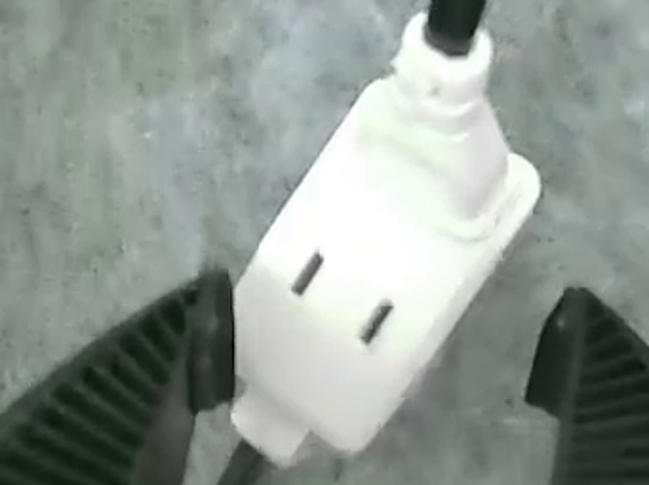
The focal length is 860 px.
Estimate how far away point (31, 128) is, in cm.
14.1
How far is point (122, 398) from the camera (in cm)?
9.9
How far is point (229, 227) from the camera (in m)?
0.144
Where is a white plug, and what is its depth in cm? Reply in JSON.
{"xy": [385, 244], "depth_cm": 12.3}
